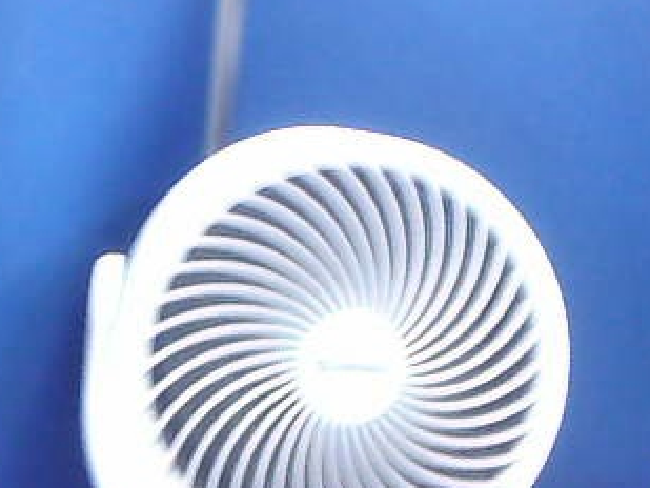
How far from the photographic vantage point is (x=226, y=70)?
588mm

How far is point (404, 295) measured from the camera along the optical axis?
0.394m

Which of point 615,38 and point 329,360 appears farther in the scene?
point 615,38

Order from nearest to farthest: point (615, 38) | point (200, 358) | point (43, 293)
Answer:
point (200, 358) → point (43, 293) → point (615, 38)

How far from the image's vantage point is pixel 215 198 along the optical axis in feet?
1.233

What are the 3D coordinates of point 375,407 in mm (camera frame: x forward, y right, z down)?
(402, 21, 67)

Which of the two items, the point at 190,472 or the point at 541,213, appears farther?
the point at 541,213

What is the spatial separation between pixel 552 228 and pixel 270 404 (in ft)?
0.792

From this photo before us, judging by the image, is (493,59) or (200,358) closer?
(200,358)

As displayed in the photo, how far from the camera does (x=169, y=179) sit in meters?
0.556

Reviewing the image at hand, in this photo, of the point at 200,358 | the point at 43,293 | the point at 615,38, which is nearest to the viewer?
the point at 200,358

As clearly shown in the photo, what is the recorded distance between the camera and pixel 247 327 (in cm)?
38.7

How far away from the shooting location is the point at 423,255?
1.282 feet

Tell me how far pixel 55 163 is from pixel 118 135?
66 mm

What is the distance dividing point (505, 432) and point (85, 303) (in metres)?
0.212

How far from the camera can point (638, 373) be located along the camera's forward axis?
0.576 m

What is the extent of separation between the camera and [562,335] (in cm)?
40.4

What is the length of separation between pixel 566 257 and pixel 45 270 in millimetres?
301

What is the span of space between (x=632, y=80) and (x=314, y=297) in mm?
252

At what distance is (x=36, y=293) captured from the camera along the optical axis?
42.1 cm

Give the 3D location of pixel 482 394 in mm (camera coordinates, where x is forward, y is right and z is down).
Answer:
(409, 66, 63)

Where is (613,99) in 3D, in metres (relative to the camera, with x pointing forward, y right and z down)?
(0.535, 0.163, -0.081)

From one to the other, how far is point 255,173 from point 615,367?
301 millimetres
